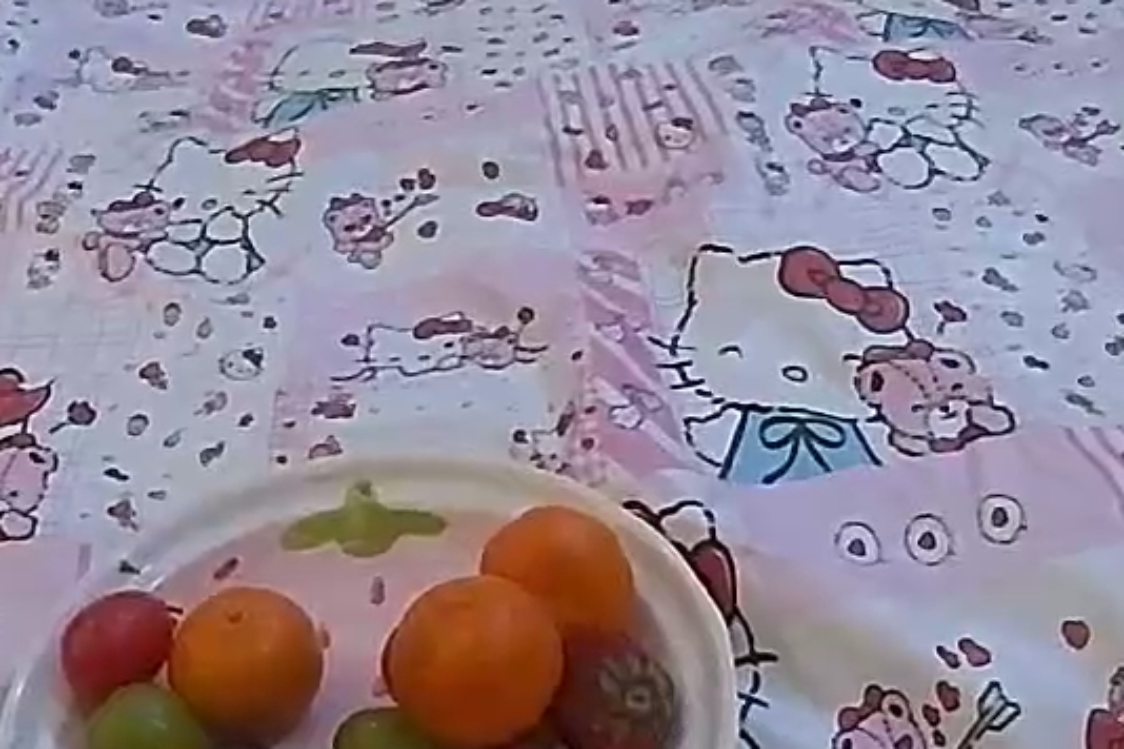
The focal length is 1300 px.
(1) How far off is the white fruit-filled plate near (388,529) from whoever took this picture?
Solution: 41 centimeters.
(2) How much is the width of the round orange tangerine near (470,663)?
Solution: 4 centimeters.
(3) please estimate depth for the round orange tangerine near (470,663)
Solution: 31 centimeters.
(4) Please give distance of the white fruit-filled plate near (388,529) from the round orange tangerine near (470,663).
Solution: 11 centimeters.
